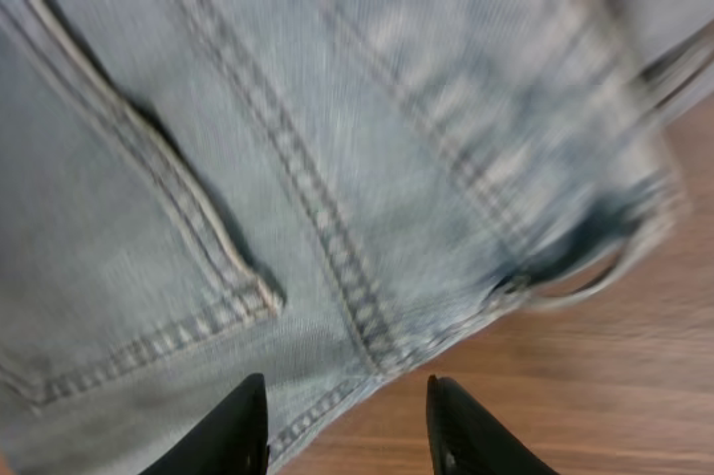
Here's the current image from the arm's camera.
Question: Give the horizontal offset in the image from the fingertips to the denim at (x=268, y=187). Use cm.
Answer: 3.3 to the left

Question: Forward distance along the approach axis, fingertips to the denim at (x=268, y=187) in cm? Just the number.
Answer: 8.0

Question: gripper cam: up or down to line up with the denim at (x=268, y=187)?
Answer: up

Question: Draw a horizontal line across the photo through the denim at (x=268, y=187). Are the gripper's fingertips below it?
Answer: yes

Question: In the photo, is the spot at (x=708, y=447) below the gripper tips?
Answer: yes

